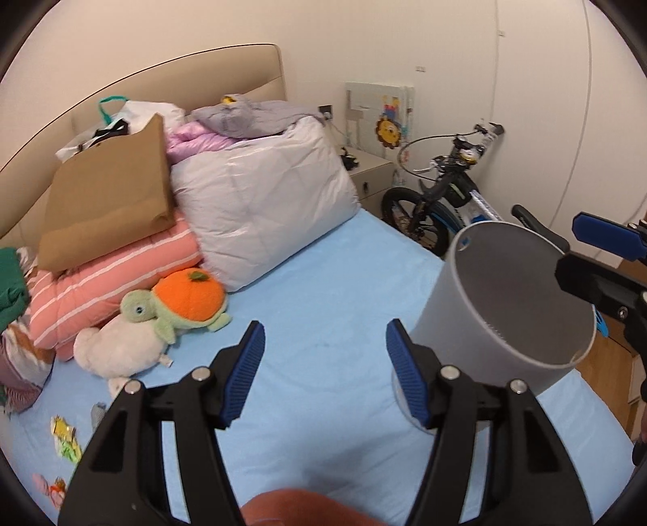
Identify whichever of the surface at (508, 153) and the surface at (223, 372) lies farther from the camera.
the surface at (508, 153)
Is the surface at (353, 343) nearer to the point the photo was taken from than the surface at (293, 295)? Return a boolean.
true
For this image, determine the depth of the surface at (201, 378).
around 7 cm
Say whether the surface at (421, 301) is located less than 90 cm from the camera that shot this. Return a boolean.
true
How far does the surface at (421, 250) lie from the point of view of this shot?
around 67 cm
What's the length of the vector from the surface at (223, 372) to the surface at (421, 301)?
around 53 cm
